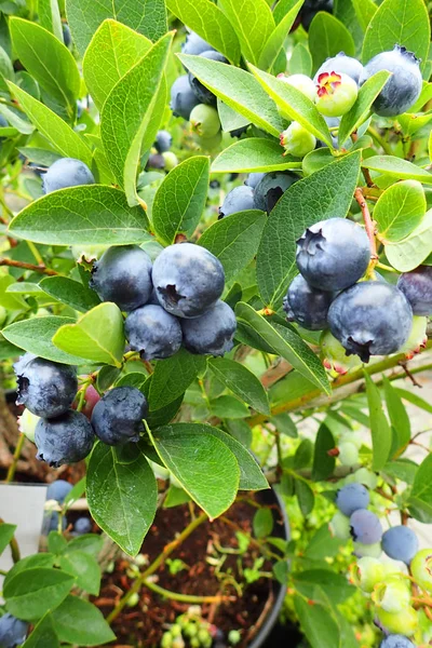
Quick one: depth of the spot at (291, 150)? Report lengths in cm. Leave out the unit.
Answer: 19
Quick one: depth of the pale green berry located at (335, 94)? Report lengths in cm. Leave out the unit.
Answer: 18
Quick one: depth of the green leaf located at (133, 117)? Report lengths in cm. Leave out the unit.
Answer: 16
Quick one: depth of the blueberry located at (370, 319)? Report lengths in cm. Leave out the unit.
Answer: 16
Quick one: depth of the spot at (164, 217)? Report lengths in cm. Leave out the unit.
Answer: 18
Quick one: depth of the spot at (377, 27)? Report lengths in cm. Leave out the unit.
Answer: 20
